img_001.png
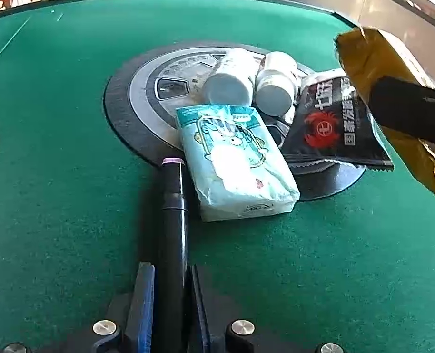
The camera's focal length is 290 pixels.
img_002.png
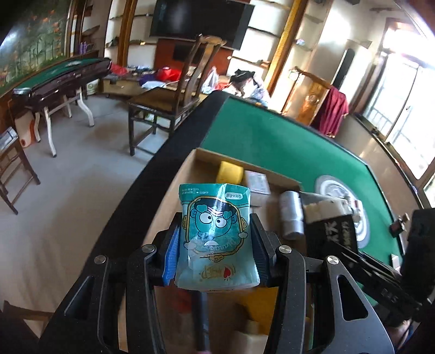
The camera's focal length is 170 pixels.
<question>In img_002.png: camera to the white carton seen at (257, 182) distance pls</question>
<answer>Around 25.5 cm</answer>
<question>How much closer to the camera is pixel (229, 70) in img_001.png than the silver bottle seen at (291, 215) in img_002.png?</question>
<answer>4.4 cm</answer>
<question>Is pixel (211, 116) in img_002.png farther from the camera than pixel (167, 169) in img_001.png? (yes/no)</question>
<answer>Yes</answer>
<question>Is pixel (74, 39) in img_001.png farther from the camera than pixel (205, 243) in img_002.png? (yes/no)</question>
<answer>Yes</answer>
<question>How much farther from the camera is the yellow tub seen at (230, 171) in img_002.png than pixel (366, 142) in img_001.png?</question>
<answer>9.2 cm</answer>
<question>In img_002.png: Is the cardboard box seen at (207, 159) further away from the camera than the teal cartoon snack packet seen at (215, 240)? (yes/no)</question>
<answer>Yes</answer>
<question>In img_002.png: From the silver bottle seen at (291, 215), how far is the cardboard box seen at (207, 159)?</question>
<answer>Around 16.5 cm</answer>
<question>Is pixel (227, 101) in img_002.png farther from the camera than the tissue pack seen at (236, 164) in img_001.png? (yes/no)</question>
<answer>Yes</answer>
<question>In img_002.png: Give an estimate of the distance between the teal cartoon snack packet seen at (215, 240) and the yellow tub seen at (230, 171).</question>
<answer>Around 16.4 cm</answer>
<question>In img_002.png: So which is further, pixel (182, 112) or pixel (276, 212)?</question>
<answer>Pixel (182, 112)</answer>
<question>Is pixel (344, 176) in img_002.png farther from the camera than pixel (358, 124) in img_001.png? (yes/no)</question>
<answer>Yes</answer>
